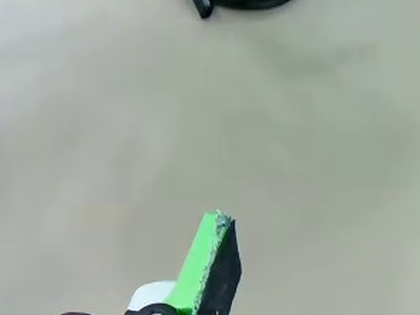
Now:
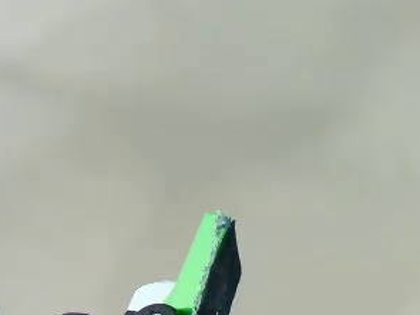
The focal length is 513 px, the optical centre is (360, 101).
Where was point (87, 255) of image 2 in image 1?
[103, 292]
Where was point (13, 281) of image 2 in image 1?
[21, 307]
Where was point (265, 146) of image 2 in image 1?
[304, 194]
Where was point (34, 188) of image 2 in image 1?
[49, 205]
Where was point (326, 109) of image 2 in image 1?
[373, 159]
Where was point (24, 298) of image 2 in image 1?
out of view
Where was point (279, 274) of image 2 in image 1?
out of view
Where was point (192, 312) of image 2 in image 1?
on the gripper
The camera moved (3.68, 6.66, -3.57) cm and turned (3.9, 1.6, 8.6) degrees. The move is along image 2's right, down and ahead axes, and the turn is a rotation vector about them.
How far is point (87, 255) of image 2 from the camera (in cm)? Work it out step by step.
In image 1: (103, 292)
Lens distortion: too large to triangulate
Estimated depth: about 33.3 cm
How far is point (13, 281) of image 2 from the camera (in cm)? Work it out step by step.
In image 1: (21, 307)
Lens distortion: too large to triangulate
Estimated depth: about 30.8 cm
